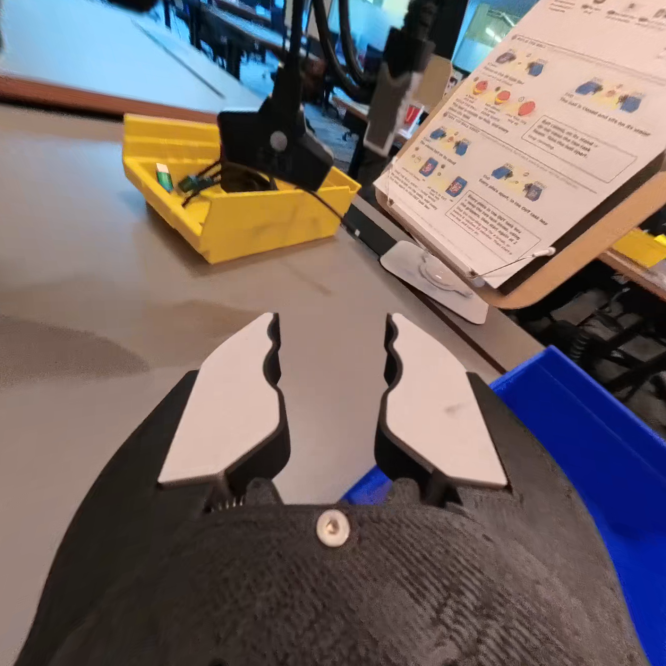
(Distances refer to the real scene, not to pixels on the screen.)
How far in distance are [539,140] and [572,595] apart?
50.4cm

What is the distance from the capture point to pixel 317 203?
1.429 ft

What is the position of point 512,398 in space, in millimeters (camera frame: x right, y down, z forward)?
(236, 86, 368)

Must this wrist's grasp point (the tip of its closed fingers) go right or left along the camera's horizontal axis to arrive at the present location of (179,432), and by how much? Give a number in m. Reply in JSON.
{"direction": "left", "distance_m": 0.039}

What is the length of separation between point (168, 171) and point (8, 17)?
794 millimetres

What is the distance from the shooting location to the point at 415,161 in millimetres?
468

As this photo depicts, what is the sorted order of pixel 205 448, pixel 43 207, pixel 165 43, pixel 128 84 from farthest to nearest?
pixel 165 43 → pixel 128 84 → pixel 43 207 → pixel 205 448

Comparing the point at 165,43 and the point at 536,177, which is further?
the point at 165,43

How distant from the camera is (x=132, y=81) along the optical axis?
0.646 metres

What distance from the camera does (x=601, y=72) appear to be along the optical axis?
350 millimetres

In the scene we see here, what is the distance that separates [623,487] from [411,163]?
51.1 cm

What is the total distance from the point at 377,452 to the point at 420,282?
1.628ft

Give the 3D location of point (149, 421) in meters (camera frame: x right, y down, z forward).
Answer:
(-0.049, 0.023, 0.074)

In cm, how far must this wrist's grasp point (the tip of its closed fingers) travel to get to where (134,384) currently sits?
21.2

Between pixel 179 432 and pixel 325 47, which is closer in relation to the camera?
pixel 179 432

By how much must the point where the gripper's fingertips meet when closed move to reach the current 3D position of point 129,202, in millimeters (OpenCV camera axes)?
(-304, -187, 272)

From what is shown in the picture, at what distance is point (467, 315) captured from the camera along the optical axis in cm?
50.8

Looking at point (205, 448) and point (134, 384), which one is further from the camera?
point (134, 384)

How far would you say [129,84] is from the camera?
62.5 cm

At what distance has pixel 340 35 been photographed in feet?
0.569

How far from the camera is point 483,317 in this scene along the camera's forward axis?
20.49 inches

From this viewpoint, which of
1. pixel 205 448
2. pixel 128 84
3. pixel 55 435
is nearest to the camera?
pixel 205 448

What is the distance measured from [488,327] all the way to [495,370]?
0.110 meters

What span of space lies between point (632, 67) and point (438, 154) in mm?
223

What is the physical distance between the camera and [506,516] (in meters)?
0.055

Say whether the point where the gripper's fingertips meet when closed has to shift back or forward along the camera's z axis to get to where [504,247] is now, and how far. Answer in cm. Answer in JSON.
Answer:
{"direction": "forward", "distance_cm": 23.3}

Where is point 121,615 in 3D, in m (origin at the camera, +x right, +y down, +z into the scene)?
(-0.031, 0.041, 0.041)
